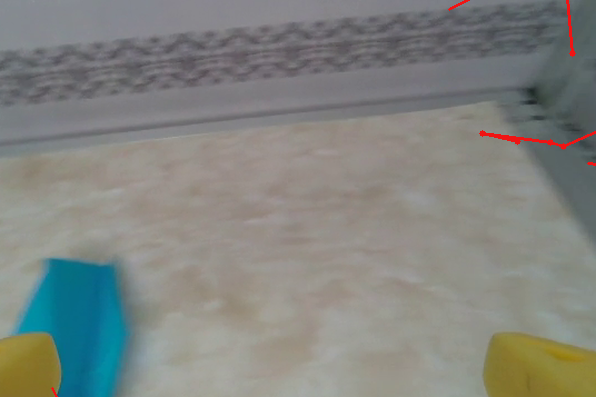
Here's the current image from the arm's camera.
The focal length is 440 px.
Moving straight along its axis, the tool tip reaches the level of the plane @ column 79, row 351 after 7.0in.
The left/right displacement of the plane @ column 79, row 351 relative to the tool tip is 5.8in to the left.
